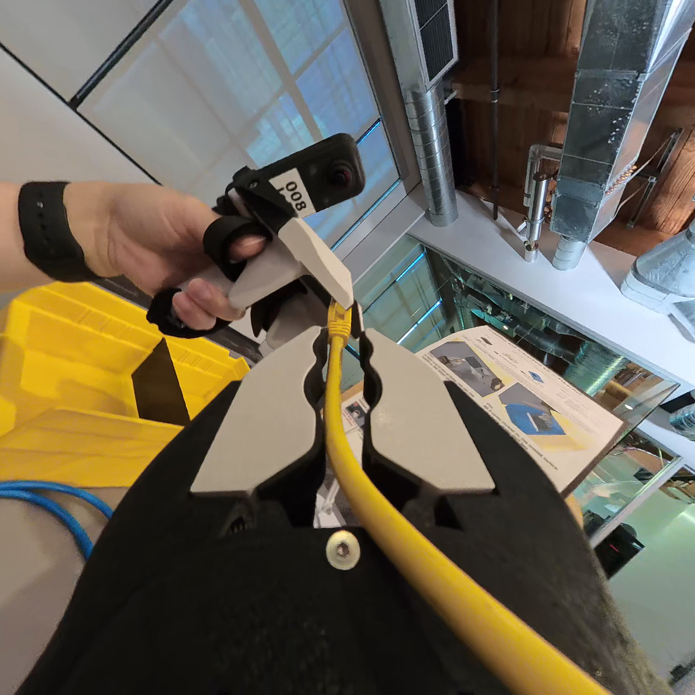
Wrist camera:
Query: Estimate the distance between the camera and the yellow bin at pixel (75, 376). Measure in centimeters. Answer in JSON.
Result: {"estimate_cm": 36}
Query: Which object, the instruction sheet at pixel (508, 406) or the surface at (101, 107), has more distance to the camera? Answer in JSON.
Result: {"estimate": "surface at (101, 107)"}
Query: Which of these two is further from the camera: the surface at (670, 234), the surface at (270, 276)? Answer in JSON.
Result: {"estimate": "surface at (670, 234)"}
